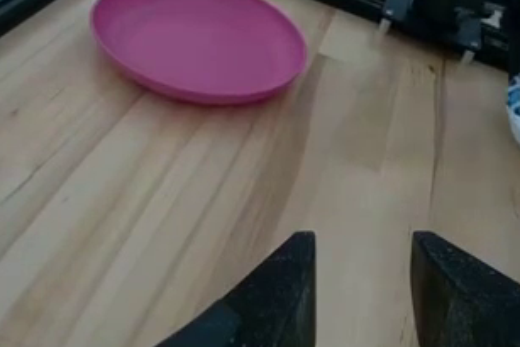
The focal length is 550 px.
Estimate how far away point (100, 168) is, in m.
0.389
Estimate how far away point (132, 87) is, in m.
0.461
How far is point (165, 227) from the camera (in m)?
0.367
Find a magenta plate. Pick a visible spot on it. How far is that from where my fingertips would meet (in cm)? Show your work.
Where the fingertips would meet: at (372, 262), depth ≈ 11.0 cm
Magenta plate: at (192, 34), depth ≈ 53.6 cm
Forward = object depth − fingertip depth = 53.6 − 11.0 = 42.6 cm
Right of the fingertips ≈ -13.7 cm
Down from the fingertips ≈ -14.8 cm
Total distance = √(forward² + right² + down²) = √(42.6² + (-13.7)² + (-14.8)²) = 47.1 cm
